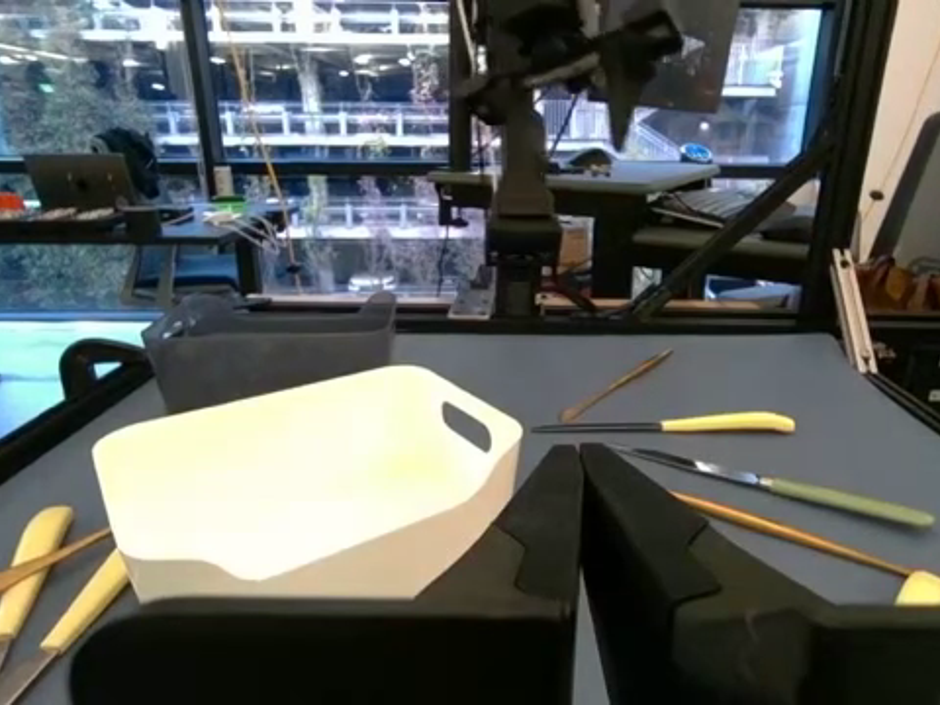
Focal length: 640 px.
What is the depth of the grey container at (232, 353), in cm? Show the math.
Real size: about 21.1 cm
Edge pixels: (151, 361), (395, 310)
Apparent size = sqrt((395 - 151)^2 + (361 - 310)^2) = 249 px
Depth = focal length * real size / apparent size = 640 * 21.1 / 249 = 54.2 cm
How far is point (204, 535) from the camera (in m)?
0.377
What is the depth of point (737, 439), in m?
0.523
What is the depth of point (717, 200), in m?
1.213
